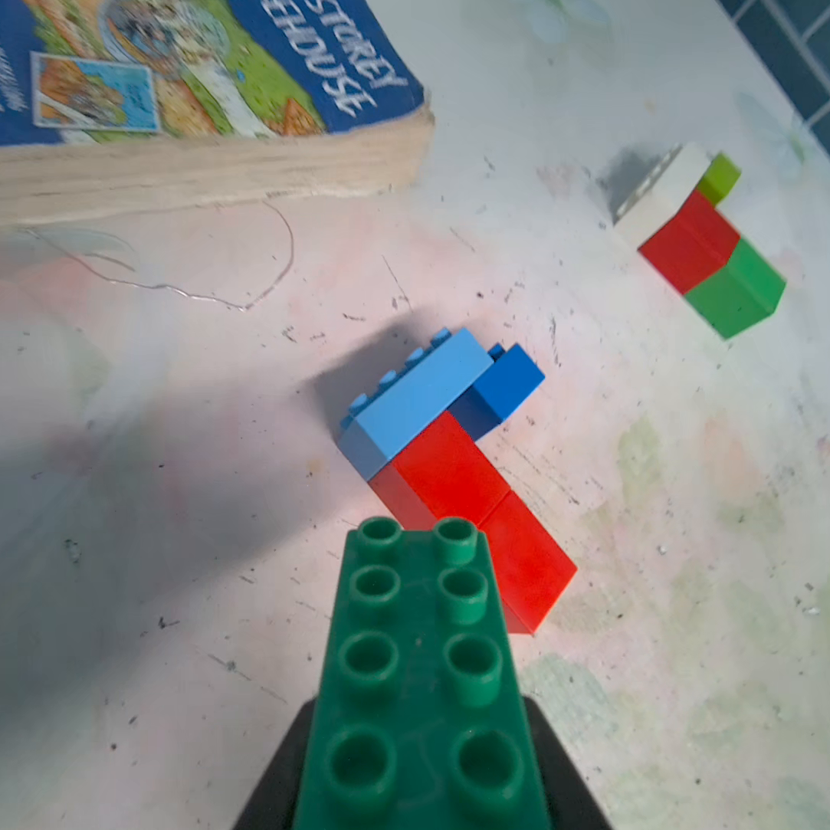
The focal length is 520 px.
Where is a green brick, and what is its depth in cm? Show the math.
Location: (738, 295)
Edges: (717, 271), (763, 318)
Size in pixels = √((763 - 717)² + (318 - 271)²) = 66 px
Physical size ≈ 3.7 cm
Distance = focal length · physical size / size in pixels = 520 · 3.7 / 66 = 29.2 cm
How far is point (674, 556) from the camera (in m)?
0.253
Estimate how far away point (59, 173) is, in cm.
17.8
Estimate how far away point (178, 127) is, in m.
0.190
